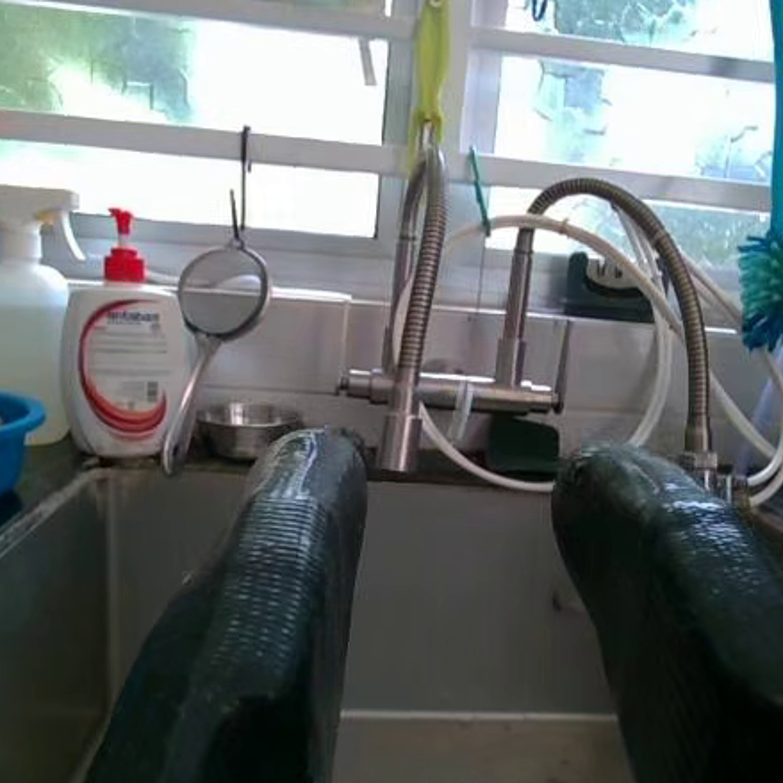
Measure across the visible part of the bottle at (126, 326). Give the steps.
True size: about 18.5 cm
Opposite edges: (126, 211), (126, 457)
Size in the image = 457 - 211 = 246 px
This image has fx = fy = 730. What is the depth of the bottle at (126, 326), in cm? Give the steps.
Distance from the camera = focal length * true size / size in the image = 730 * 18.5 / 246 = 54.9 cm
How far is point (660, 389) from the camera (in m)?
0.63
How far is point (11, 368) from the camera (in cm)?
55.4
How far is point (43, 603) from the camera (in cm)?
45.4
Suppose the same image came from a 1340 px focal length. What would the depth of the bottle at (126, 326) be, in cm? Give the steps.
Distance from the camera = focal length * true size / size in the image = 1340 * 18.5 / 246 = 100.8 cm
